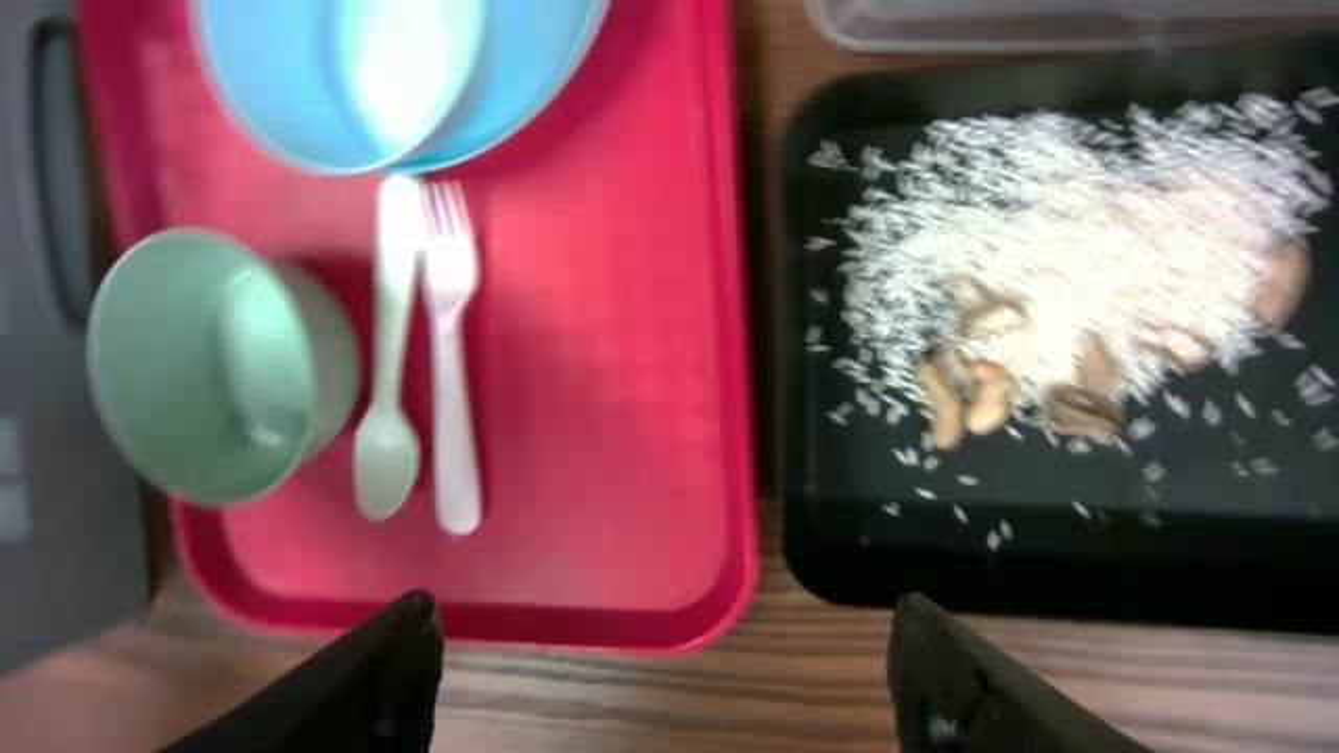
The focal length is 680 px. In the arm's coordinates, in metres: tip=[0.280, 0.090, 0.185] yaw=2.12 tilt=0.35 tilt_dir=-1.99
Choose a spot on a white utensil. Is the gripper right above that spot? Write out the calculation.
White utensil: at (448, 249)
Where the gripper would land: (757, 396)
Error right in the picture ≈ -0.136 m
Error up in the picture ≈ 0.060 m
Picture right, in the arm's axes = (cos(yaw), sin(yaw)) = (cos(2.12), sin(2.12)) = (-0.522, 0.853)
Picture up, in the arm's axes = (-sin(yaw), cos(yaw)) = (-0.853, -0.522)
Move = error right × picture right + error up × picture up = -0.136 × (-0.522, 0.853) + 0.060 × (-0.853, -0.522) = (0.020, -0.147) m
Goal = tip + move = (0.280, 0.090) + (0.020, -0.147) = (0.300, -0.057) m
Distance to move = √(0.020² + (-0.147)²) = 0.148 m
Lined up (within 0.02 m)? 0.148 ≥ 0.02, so no
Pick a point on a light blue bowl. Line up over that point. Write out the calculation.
Light blue bowl: at (342, 72)
Where the gripper would land: (757, 396)
Error right in the picture ≈ -0.186 m
Error up in the picture ≈ 0.138 m
Picture right, in the arm's axes = (cos(yaw), sin(yaw)) = (cos(2.12), sin(2.12)) = (-0.522, 0.853)
Picture up, in the arm's axes = (-sin(yaw), cos(yaw)) = (-0.853, -0.522)
Move = error right × picture right + error up × picture up = -0.186 × (-0.522, 0.853) + 0.138 × (-0.853, -0.522) = (-0.021, -0.231) m
Goal = tip + move = (0.280, 0.090) + (-0.021, -0.231) = (0.259, -0.141) m
Distance to move = √((-0.021)² + (-0.231)²) = 0.232 m
Lined up before moving (within 0.02 m)? 0.232 ≥ 0.02, so no
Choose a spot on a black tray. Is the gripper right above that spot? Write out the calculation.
Black tray: at (1224, 561)
Where the gripper would land: (757, 396)
Error right in the picture ≈ 0.175 m
Error up in the picture ≈ -0.055 m
Picture right, in the arm's axes = (cos(yaw), sin(yaw)) = (cos(2.12), sin(2.12)) = (-0.522, 0.853)
Picture up, in the arm's axes = (-sin(yaw), cos(yaw)) = (-0.853, -0.522)
Move = error right × picture right + error up × picture up = 0.175 × (-0.522, 0.853) + (-0.055) × (-0.853, -0.522) = (-0.044, 0.178) m
Goal = tip + move = (0.280, 0.090) + (-0.044, 0.178) = (0.236, 0.268) m
Distance to move = √((-0.044)² + 0.178²) = 0.183 m
Lined up (within 0.02 m)? 0.183 ≥ 0.02, so no
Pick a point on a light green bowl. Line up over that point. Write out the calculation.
Light green bowl: at (220, 333)
Where the gripper would land: (757, 396)
Error right in the picture ≈ -0.268 m
Error up in the picture ≈ 0.021 m
Picture right, in the arm's axes = (cos(yaw), sin(yaw)) = (cos(2.12), sin(2.12)) = (-0.522, 0.853)
Picture up, in the arm's axes = (-sin(yaw), cos(yaw)) = (-0.853, -0.522)
Move = error right × picture right + error up × picture up = -0.268 × (-0.522, 0.853) + 0.021 × (-0.853, -0.522) = (0.122, -0.240) m
Goal = tip + move = (0.280, 0.090) + (0.122, -0.240) = (0.402, -0.150) m
Distance to move = √(0.122² + (-0.240)²) = 0.269 m
Lined up before moving (within 0.02 m)? 0.269 ≥ 0.02, so no
